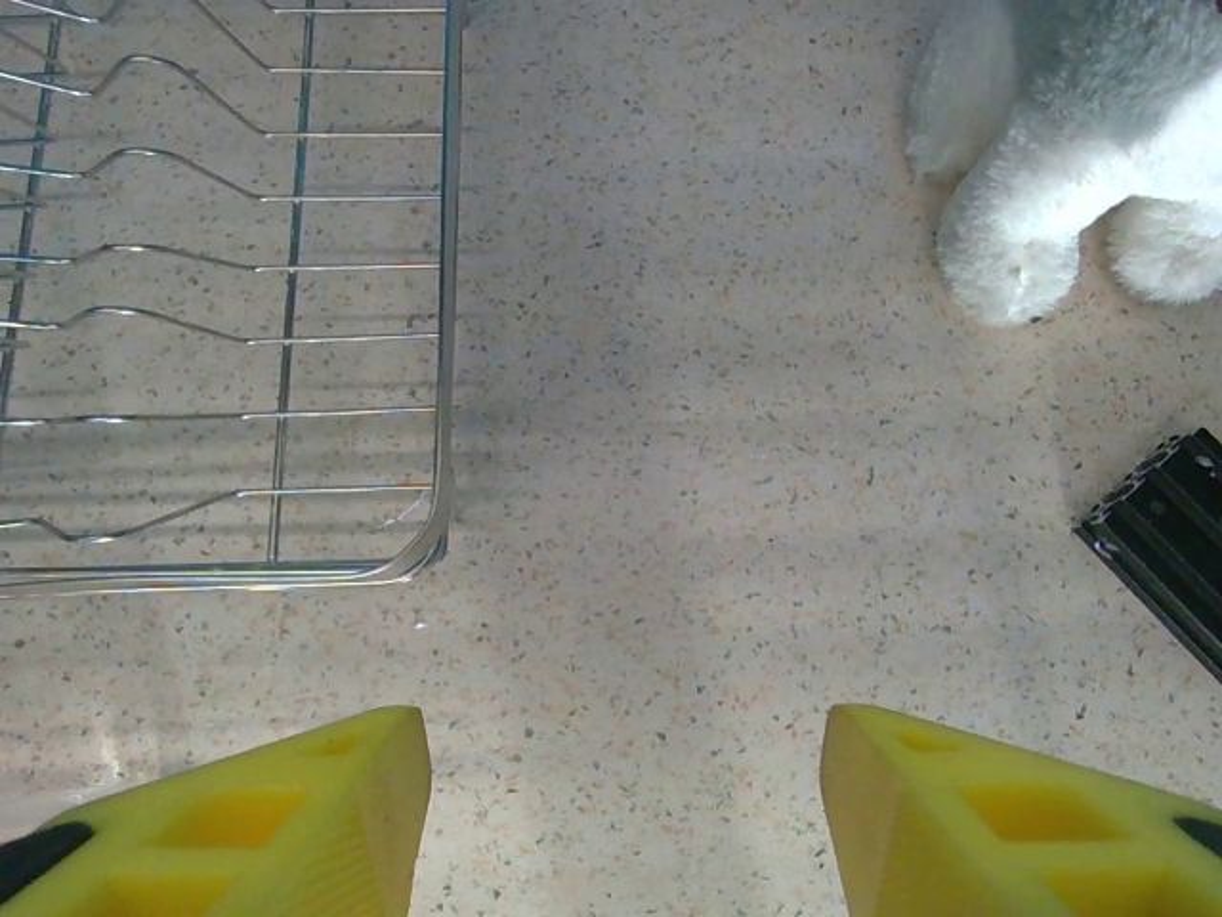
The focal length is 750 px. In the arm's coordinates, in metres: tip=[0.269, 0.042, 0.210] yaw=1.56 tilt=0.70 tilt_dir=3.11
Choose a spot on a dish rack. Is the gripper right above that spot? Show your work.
Dish rack: at (226, 344)
Spot straight below the gripper: (618, 682)
Offset right in the picture ≈ -0.165 m
Offset up in the picture ≈ 0.140 m
Picture right, in the arm's axes = (cos(yaw), sin(yaw)) = (cos(1.56), sin(1.56)) = (0.011, 1.000)
Picture up, in the arm's axes = (-sin(yaw), cos(yaw)) = (-1.000, 0.011)
Move = offset right × picture right + offset up × picture up = -0.165 × (0.011, 1.000) + 0.140 × (-1.000, 0.011) = (-0.142, -0.163) m
Goal = tip + move = (0.269, 0.042) + (-0.142, -0.163) = (0.127, -0.121) m
Length of the move = √((-0.142)² + (-0.163)²) = 0.216 m
Lined up (within 0.02 m)? 0.216 ≥ 0.02, so no
